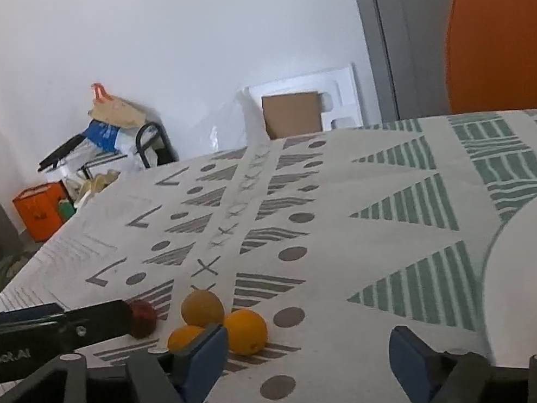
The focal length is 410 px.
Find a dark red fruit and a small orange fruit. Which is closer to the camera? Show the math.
Dark red fruit: pixel (143, 326), depth ≈ 24.2 cm
Small orange fruit: pixel (246, 328), depth ≈ 20.8 cm
Depths: 20.8 < 24.2
Closer: small orange fruit
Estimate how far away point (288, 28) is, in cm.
146.1
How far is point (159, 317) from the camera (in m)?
0.255
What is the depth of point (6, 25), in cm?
153.6
